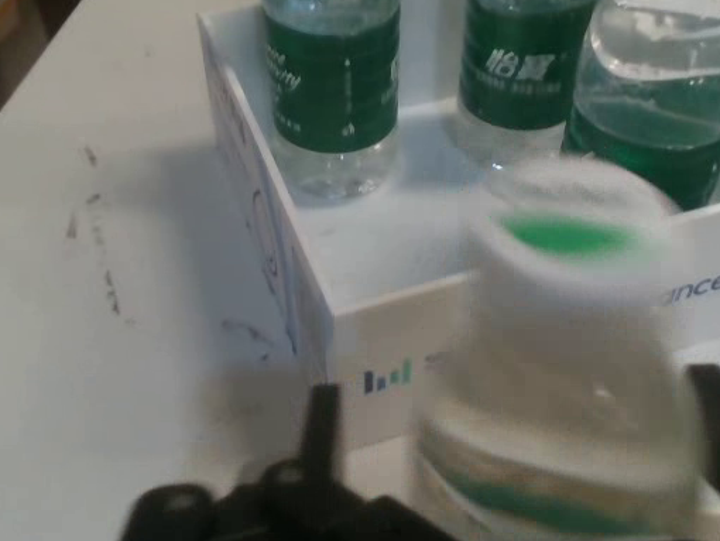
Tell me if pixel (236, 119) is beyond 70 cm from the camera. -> no
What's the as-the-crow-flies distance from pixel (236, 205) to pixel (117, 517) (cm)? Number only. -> 16.9
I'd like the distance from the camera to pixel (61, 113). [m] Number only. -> 0.474
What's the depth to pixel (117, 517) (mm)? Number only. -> 303
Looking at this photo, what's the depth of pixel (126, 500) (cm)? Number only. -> 30.7
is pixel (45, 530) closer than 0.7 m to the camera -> yes
